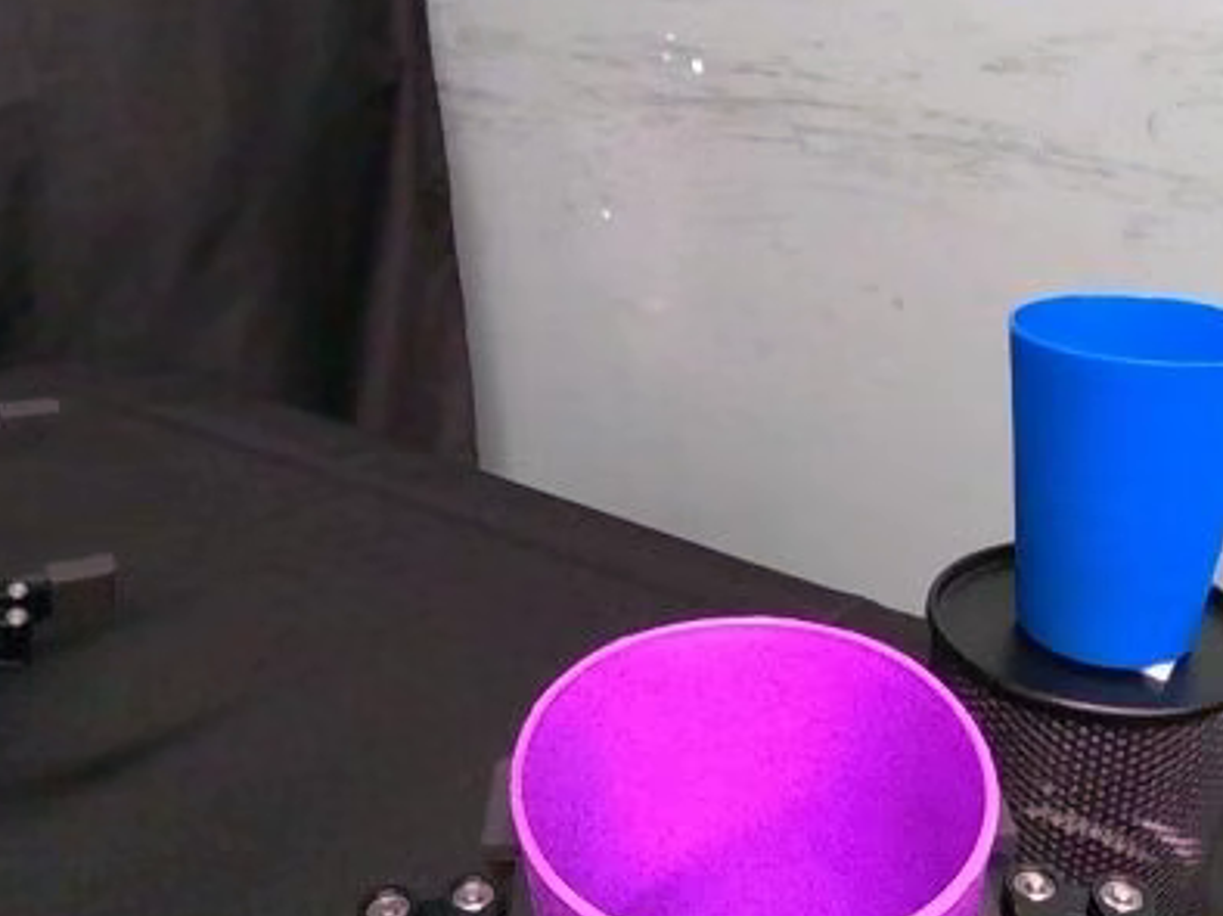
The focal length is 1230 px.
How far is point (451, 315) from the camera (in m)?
0.969
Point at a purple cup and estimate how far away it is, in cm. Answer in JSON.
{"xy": [755, 805], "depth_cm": 16.3}
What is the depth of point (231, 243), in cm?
86.9
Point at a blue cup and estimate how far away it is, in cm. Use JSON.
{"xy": [1140, 389], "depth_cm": 26.7}
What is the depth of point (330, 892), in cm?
36.1
